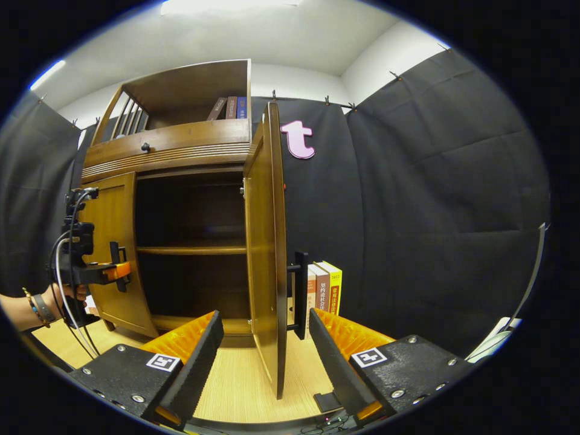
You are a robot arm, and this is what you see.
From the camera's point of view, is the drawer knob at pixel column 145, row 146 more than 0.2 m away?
yes
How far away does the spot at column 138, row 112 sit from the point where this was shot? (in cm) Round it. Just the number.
67
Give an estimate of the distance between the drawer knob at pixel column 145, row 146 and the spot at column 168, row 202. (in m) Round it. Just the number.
0.38
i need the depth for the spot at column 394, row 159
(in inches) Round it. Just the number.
37
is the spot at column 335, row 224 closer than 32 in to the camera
no
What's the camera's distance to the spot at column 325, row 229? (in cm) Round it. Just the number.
108
